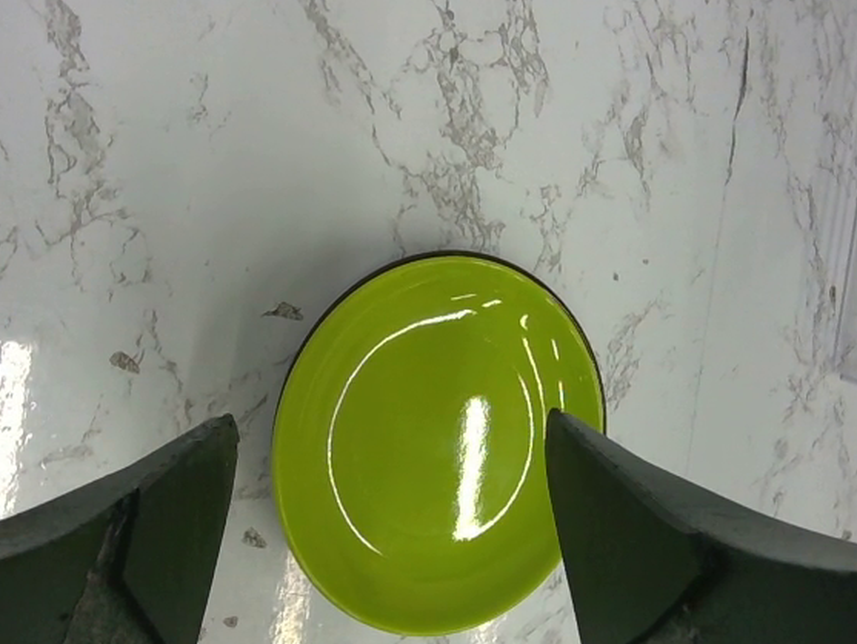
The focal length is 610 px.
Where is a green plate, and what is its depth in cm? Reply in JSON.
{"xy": [440, 447], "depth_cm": 26.4}
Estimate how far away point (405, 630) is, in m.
0.235
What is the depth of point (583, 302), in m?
0.303
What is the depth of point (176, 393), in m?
0.227
